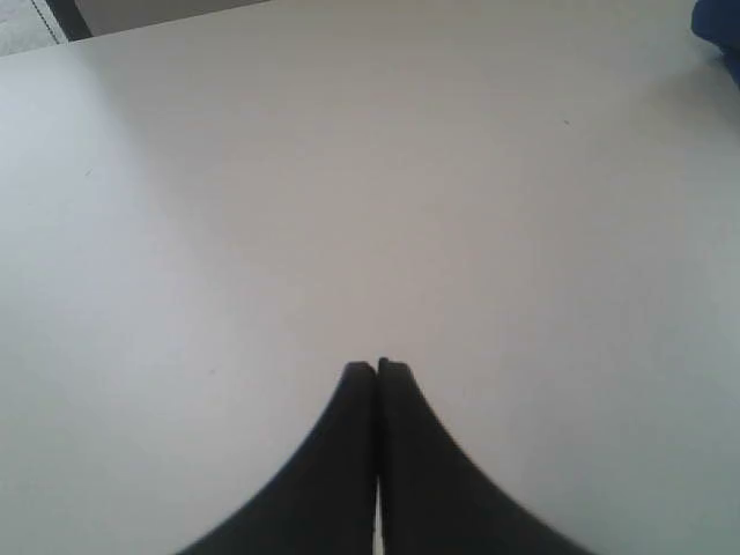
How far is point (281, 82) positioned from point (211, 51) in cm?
13.4

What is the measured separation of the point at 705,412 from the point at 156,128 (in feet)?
1.445

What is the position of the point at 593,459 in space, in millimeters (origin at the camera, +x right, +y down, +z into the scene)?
(86, 79, 219)

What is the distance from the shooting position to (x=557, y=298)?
0.917 ft

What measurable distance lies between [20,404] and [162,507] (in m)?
0.106

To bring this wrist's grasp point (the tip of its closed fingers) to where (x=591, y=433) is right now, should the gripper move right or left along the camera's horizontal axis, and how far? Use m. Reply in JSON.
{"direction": "right", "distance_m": 0.087}

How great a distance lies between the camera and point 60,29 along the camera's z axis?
0.812 m

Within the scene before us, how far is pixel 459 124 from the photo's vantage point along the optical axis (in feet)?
1.352

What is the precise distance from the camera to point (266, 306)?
12.11 inches

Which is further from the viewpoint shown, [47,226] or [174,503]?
[47,226]

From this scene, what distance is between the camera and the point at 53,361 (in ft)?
0.990

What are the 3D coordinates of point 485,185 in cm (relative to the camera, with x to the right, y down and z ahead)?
(7.3, -4.1, 35.4)

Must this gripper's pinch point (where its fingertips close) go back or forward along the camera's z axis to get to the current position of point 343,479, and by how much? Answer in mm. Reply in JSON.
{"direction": "back", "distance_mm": 45}

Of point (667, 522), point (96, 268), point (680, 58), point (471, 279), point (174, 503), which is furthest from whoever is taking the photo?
point (680, 58)

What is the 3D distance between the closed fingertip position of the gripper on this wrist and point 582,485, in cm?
13.3

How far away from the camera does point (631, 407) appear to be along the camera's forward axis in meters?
0.232

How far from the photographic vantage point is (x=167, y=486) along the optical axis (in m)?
0.238

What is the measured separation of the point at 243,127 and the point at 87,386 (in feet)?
0.811

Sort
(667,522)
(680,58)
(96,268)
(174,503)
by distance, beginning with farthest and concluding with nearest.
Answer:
(680,58) > (96,268) > (174,503) > (667,522)

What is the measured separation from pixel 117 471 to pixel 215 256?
13.7cm

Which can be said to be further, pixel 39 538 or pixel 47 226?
pixel 47 226

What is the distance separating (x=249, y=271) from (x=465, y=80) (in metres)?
0.245

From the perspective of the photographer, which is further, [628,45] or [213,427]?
[628,45]

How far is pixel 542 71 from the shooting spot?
44.5 cm

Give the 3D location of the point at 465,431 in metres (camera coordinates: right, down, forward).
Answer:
(0.040, 0.074, 0.235)

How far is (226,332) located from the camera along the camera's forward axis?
0.299 meters

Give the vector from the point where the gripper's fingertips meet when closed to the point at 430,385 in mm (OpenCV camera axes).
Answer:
(26, 28, 134)
